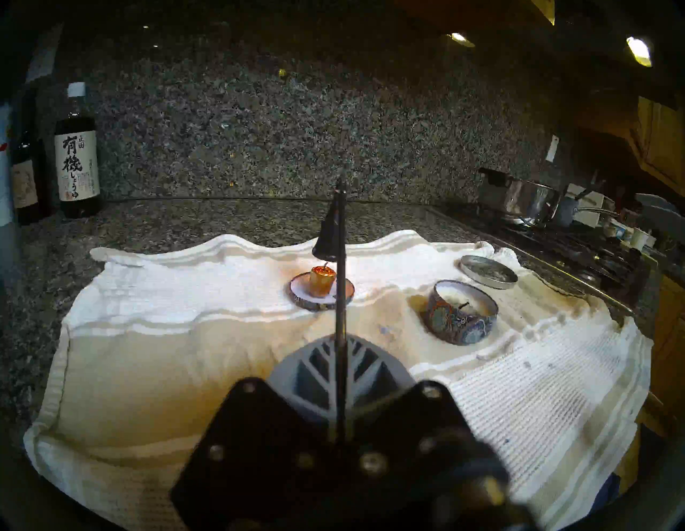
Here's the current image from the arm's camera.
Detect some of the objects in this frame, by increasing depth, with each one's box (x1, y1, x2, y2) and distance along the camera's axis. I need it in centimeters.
1. striped beige white towel: [24, 231, 652, 530], 15.3 cm
2. small orange candle: [309, 262, 336, 298], 23.1 cm
3. small round plate: [288, 272, 355, 311], 23.7 cm
4. small round plate: [460, 255, 518, 289], 36.2 cm
5. stainless steel pot: [478, 168, 561, 225], 56.7 cm

